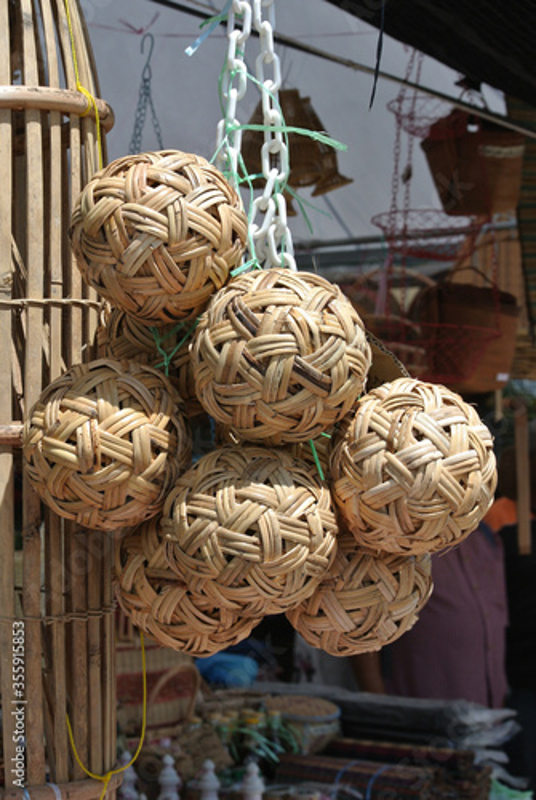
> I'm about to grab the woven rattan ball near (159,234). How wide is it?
5.2 inches
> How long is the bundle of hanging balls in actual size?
15.8 inches
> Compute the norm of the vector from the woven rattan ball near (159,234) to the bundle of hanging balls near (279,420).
6.5 inches
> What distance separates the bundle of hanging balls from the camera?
42.2 inches
